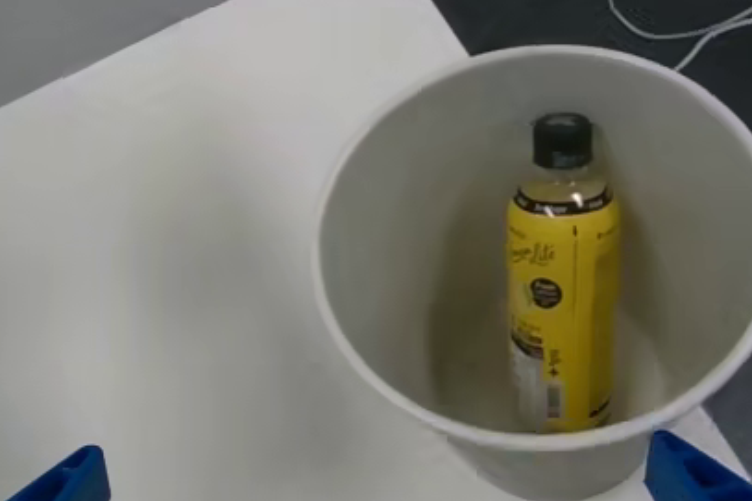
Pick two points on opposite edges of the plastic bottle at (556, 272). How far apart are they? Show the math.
Actual span ≈ 6.2 cm
Edge pixels: (507, 272), (619, 272)
Span in the image = 619 - 507 = 112 px
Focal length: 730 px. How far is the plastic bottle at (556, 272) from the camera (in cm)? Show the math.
Depth = focal length · actual span / span in the image = 730 · 6.2 / 112 = 40.4 cm
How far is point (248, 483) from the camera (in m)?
0.532
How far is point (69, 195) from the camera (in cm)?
72.3
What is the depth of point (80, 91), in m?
0.800
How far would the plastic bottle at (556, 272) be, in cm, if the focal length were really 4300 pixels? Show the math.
Depth = focal length · actual span / span in the image = 4300 · 6.2 / 112 = 238.0 cm
